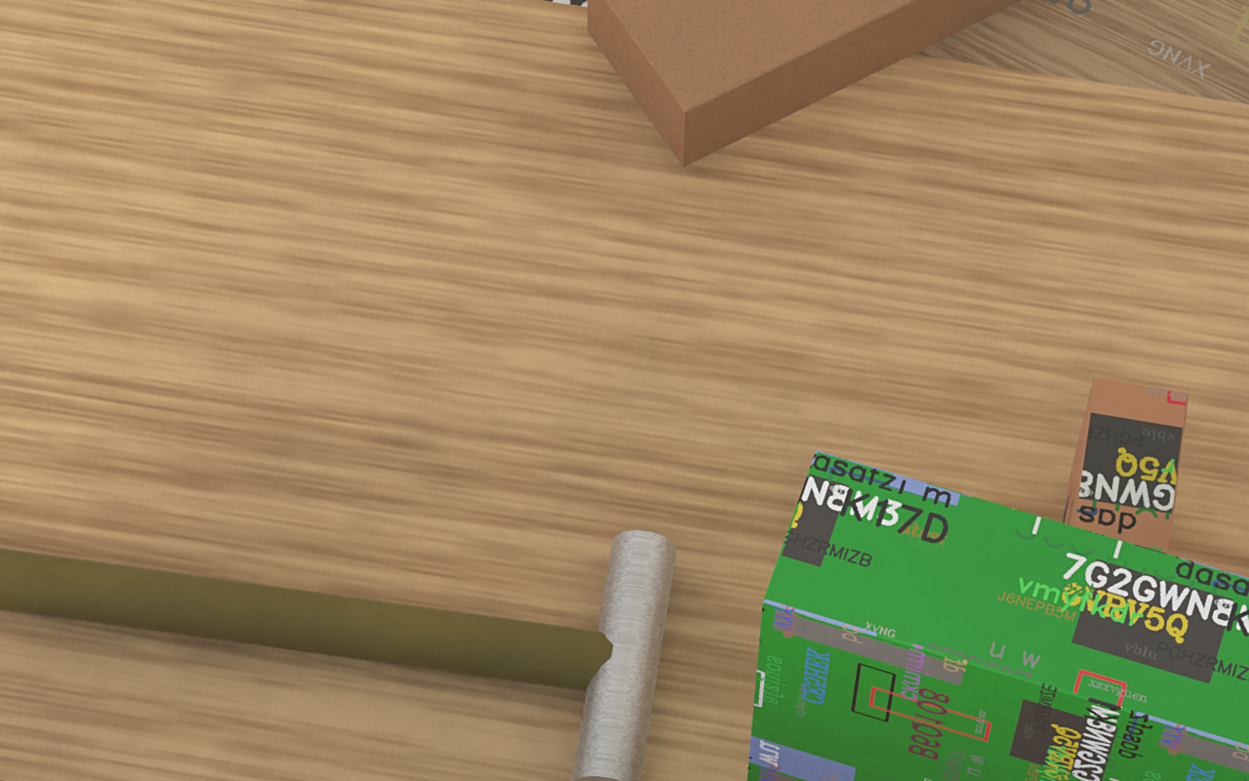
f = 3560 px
Prompt: Find the distance between the spot at pixel <836, 349> and the camera. Round it. Tell me briefly.
Response: The spot at pixel <836, 349> sits 5 ft from the camera.

Prompt: how far away is the spot at pixel <778, 38> from the camera in this shot
Round it. Answer in a sentence.
Response: From where the picture was taken, the spot at pixel <778, 38> is about 5 ft away.

Prompt: Less than 2.1 ft from the camera: is that where the spot at pixel <485, 227> is?
Response: no

Prompt: Report the depth value at the spot at pixel <906, 40>. Round it. Answer in a sentence.
Response: The spot at pixel <906, 40> lies at roughly 5 ft from the camera.

Prompt: From the camera's point of view, is the spot at pixel <0, 569> or the spot at pixel <1024, 567> farther away? Answer in a sentence.
Response: Ranking the spot at pixel <1024, 567> and the spot at pixel <0, 569> by depth, the farther comes out as the spot at pixel <0, 569>.

